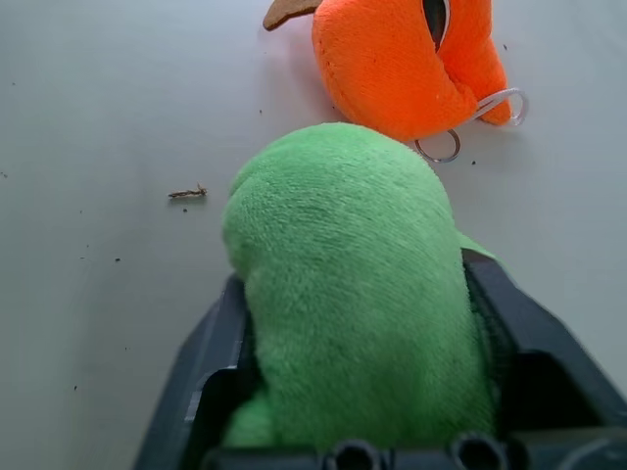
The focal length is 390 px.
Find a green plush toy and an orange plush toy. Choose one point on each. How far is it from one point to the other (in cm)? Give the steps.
Green plush toy: at (357, 295), depth ≈ 6.5 cm
Orange plush toy: at (408, 59), depth ≈ 14.4 cm
Difference across the image ≈ 8.2 cm
Depth difference = 14.4 - 6.5 = 7.9 cm
Total distance = √(difference across the image² + depth difference²) = √(8.2² + 7.9²) = 11.4 cm
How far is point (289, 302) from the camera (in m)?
0.067
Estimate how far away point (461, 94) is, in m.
0.157
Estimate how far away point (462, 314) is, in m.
0.070
